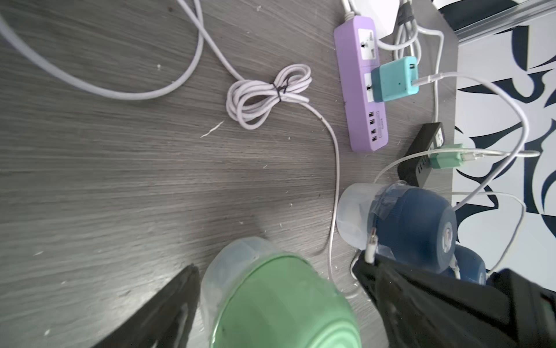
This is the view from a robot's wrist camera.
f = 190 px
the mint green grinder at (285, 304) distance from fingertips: 18 mm
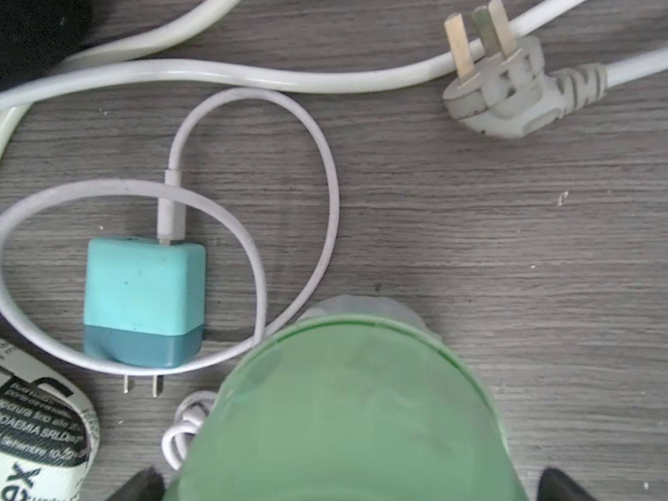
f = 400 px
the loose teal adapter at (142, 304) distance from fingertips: 100 mm
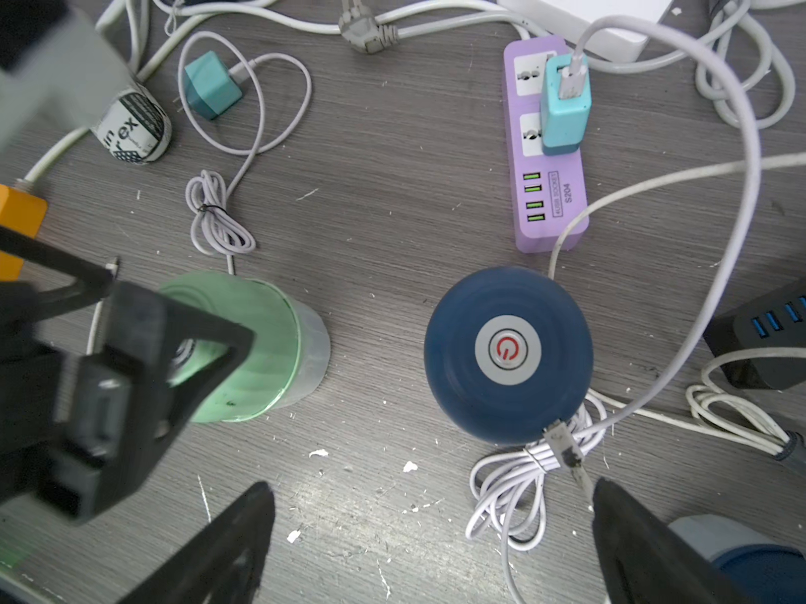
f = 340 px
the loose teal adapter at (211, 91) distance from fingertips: 387 mm
